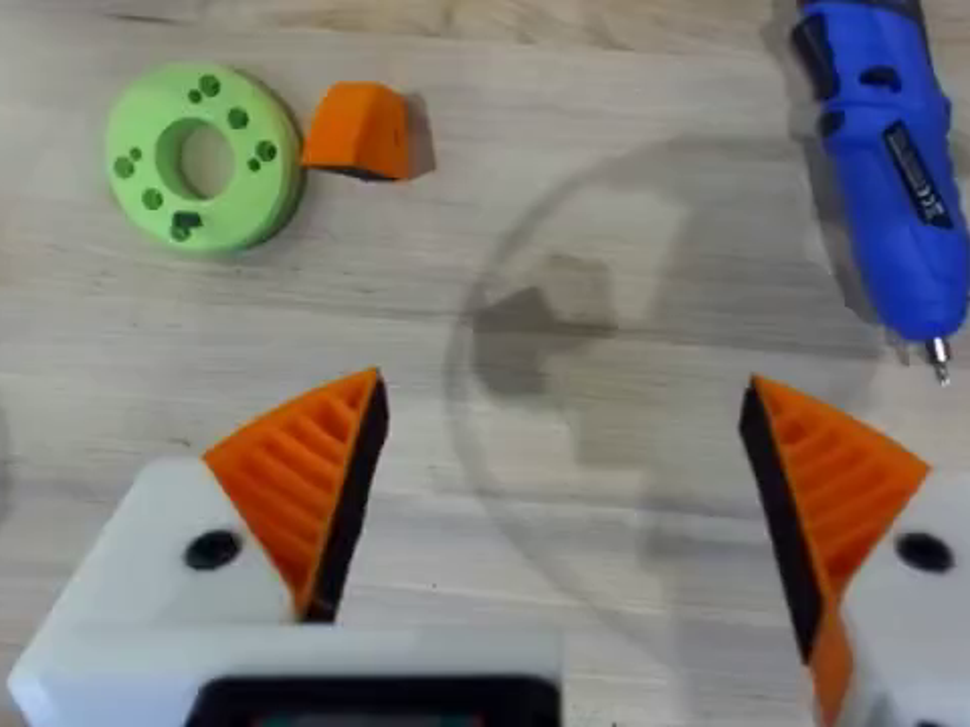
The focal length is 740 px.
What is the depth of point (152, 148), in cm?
34.7
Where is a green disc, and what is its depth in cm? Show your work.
Location: (195, 93)
Opposite edges: (203, 65), (203, 251)
Apparent size = 251 - 65 = 186 px
Actual size ~ 8.5 cm
Depth = focal length * actual size / apparent size = 740 * 8.5 / 186 = 33.8 cm
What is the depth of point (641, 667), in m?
0.40
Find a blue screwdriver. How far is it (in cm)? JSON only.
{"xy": [857, 39], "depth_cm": 30.9}
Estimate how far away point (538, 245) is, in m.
0.37
